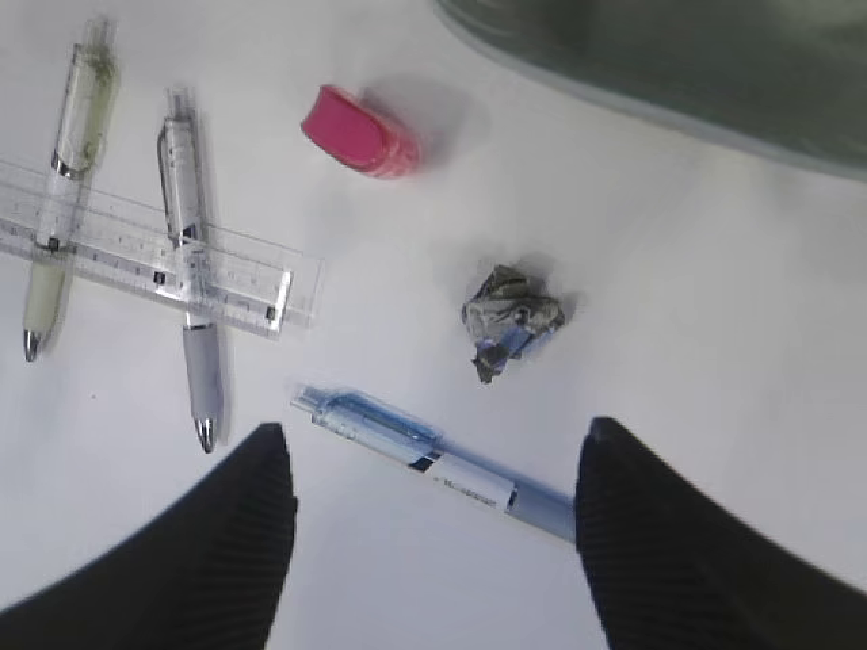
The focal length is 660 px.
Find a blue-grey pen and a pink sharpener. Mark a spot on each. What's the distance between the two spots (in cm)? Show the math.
Blue-grey pen: pixel (354, 416), depth ≈ 26.1 cm
Pink sharpener: pixel (362, 138), depth ≈ 21.5 cm
Difference across the image ≈ 9.8 cm
Depth difference = 26.1 − 21.5 = 4.6 cm
Distance = √(difference across the image² + depth difference²) = √(9.8² + 4.6²) = 10.8 cm
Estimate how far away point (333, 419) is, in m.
0.262
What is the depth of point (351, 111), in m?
0.216
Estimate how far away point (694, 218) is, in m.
0.228
